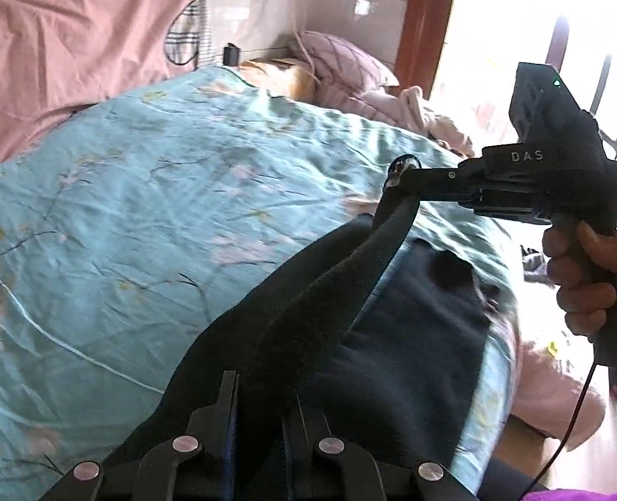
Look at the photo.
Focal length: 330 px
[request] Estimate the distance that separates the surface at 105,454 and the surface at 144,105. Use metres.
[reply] Roughly 0.548 m
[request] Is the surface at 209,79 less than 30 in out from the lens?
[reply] Yes
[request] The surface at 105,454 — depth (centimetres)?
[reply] Roughly 14.8 cm
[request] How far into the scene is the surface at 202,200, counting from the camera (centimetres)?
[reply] Roughly 33.4 cm
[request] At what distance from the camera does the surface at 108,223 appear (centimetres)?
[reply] Roughly 28.9 cm
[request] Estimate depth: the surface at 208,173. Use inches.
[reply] Roughly 14.5 in
